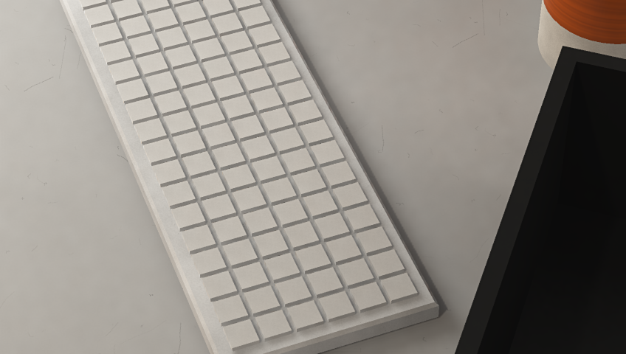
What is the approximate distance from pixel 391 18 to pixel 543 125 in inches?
10.27

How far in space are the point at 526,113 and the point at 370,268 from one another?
174 mm

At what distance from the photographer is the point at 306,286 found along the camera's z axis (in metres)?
1.037

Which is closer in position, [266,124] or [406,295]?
[406,295]

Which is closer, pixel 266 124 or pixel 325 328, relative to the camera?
pixel 325 328

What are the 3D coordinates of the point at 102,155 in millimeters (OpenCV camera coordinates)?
(-131, -14, 1133)

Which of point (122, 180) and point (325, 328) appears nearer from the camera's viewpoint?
point (325, 328)

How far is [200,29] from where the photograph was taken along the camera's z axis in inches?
46.73

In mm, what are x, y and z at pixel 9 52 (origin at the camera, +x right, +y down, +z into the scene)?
(-199, -82, 1198)

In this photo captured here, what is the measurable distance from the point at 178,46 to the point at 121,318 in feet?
0.703

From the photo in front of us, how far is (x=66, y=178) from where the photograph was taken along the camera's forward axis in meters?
1.120

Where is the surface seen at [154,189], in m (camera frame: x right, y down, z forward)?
(-0.095, 0.007, 1.094)

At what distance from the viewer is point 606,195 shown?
108.0 centimetres

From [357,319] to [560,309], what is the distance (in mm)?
118

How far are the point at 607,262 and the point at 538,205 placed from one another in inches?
3.73

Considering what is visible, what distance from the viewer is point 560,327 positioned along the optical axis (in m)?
1.033

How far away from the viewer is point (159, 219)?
1078mm

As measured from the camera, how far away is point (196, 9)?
120.0cm

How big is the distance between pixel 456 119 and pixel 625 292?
170 millimetres

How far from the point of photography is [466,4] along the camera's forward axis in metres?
1.227

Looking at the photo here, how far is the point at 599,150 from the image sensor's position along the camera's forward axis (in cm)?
105.6
